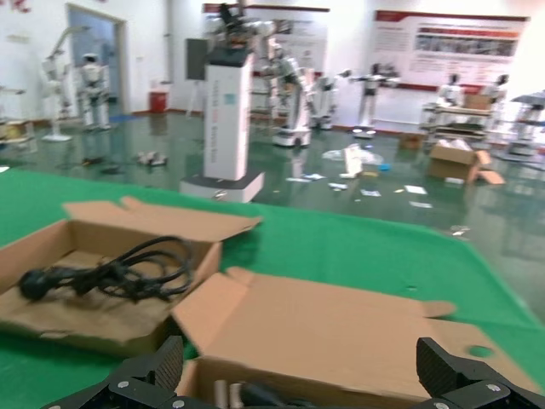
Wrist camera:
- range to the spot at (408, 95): 6.1 meters
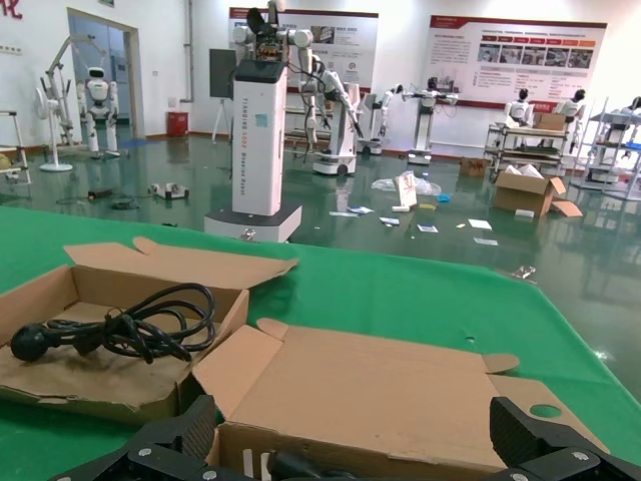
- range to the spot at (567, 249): 3.4 meters
